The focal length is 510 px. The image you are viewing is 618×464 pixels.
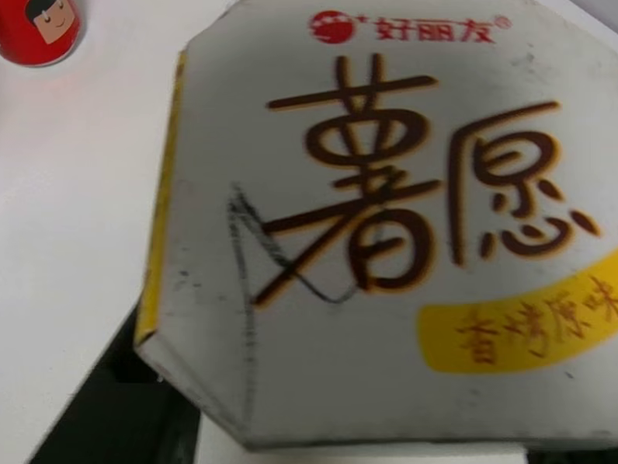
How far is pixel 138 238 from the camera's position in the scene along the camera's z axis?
0.938 feet

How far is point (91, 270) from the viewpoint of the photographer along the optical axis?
10.92 inches

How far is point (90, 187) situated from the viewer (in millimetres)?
298

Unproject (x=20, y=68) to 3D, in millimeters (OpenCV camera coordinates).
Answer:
(-188, -106, 328)

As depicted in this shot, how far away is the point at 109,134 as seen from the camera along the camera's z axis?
1.028 feet

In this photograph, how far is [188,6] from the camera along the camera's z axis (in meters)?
0.357

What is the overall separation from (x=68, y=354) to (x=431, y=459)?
19.3 cm

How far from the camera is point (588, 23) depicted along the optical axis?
366 mm

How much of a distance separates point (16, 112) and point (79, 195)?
7.5 cm

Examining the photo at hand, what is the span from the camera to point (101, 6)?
0.354 meters

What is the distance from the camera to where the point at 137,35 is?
345mm

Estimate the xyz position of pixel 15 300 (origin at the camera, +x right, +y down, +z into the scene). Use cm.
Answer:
(-15.9, 3.7, 26.8)

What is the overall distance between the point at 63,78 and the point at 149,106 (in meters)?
0.061

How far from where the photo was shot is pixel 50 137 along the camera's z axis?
1.017ft

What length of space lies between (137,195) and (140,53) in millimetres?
107

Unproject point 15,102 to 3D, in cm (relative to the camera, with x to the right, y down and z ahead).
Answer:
(-18.6, -8.2, 31.8)

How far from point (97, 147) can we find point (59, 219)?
5.1cm
